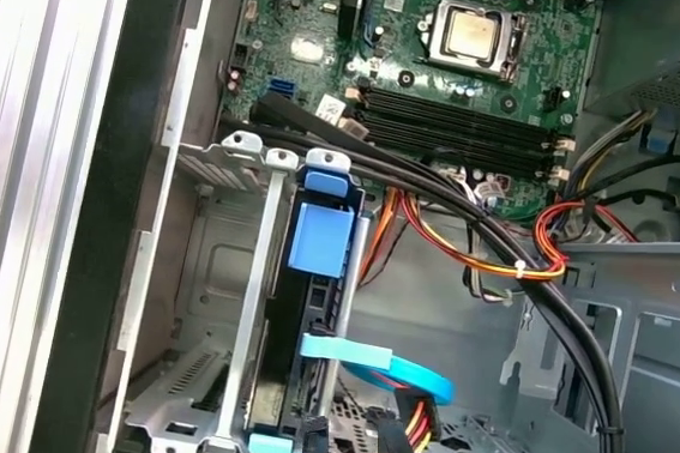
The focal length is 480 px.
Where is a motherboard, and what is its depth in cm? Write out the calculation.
Pixel: (415, 52)
Endpoints: (240, 20), (583, 91)
Span in pixels = √((583 - 240)² + (91 - 20)²) = 350 px
Physical span ≈ 25.0 cm
Depth = focal length × physical span / span in pixels = 480 × 25.0 / 350 = 34.3 cm
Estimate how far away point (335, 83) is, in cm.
32.9
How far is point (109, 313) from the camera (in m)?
0.167
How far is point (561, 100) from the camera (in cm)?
33.4
